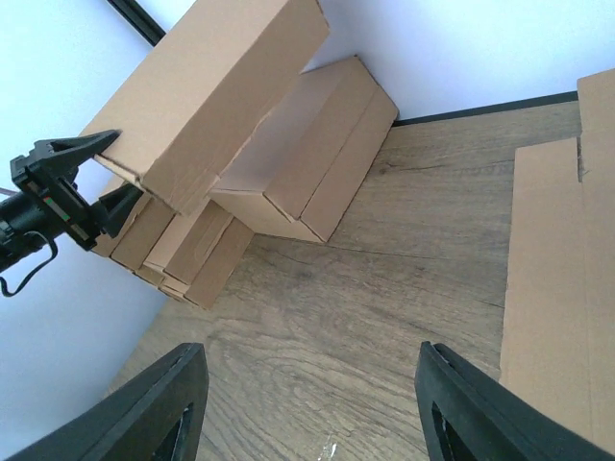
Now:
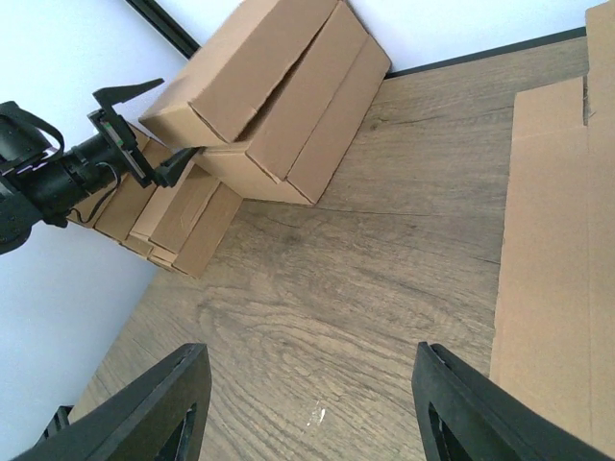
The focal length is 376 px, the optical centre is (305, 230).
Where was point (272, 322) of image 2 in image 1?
[283, 356]
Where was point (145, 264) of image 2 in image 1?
[156, 293]
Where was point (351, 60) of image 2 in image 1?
[362, 109]
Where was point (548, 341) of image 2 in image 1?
[551, 383]
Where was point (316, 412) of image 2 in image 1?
[327, 447]
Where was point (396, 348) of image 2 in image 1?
[406, 385]
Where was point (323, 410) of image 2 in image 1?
[334, 445]
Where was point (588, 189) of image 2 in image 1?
[584, 241]
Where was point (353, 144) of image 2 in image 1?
[362, 186]
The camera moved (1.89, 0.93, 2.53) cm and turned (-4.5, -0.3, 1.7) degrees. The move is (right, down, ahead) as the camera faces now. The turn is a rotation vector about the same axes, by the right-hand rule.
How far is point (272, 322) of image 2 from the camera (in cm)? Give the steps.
Same point in image 1: (283, 356)
Lens distortion: small
With the camera's turn undone = (283, 356) rotated by (4.5, 0.3, -1.7) degrees = (289, 324)
Disparity in x = 289 − 272 = 17 px
Pixels from centre = 289 − 305 = -16 px
Depth = (focal length × move right − pixels from centre × move ahead) / disparity = (376 × 1.89 − (-16) × 2.53) / 17 = (710.64 − (-40.48)) / 17 = 751.12 / 17 = 44.2 cm
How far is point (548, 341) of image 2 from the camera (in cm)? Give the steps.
Same point in image 1: (551, 383)
Lens distortion: small
With the camera's turn undone = (551, 383) rotated by (4.5, 0.3, -1.7) degrees = (551, 343)
Disparity in x = 551 − 548 = 3 px, too small to triangulate
Depth ≈ 25.9 cm
